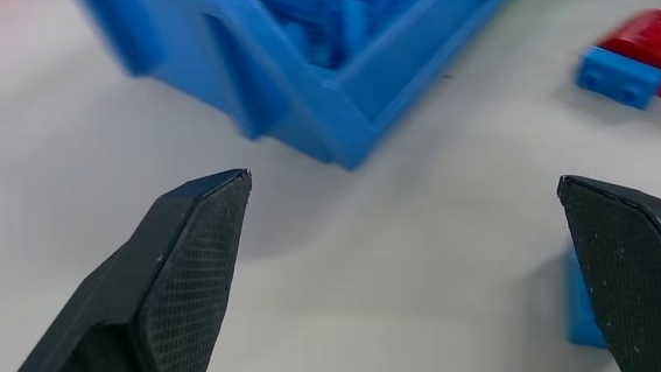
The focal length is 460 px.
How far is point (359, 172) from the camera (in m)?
0.187
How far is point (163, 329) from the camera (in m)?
0.062
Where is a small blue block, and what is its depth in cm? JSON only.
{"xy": [610, 75], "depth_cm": 19.7}
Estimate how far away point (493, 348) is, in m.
0.131
